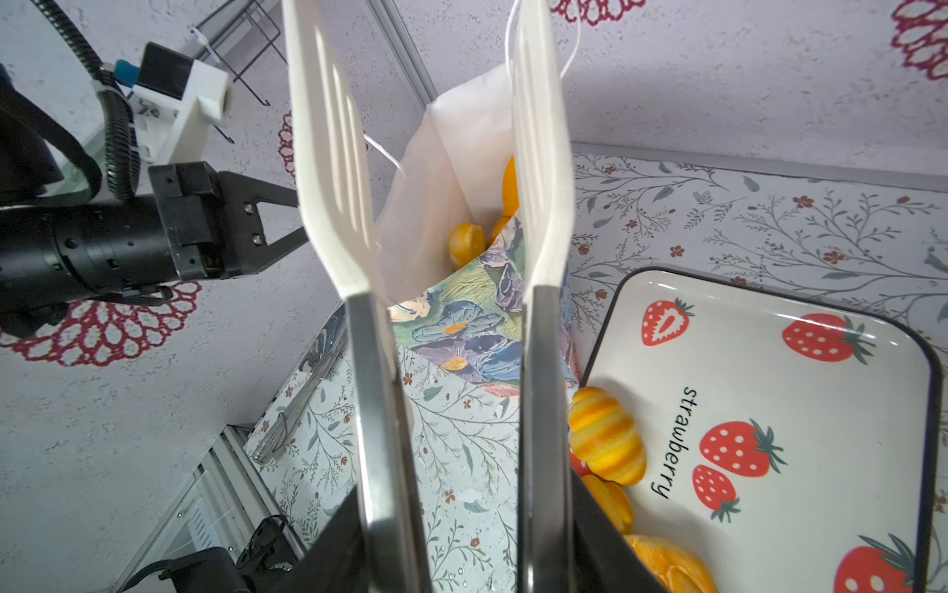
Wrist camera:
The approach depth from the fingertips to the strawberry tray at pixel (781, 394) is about 182 millimetres.
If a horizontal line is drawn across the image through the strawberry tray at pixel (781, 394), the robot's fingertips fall below it.
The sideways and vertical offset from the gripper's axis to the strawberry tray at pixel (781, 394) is 309 millimetres to the right and 145 millimetres down.
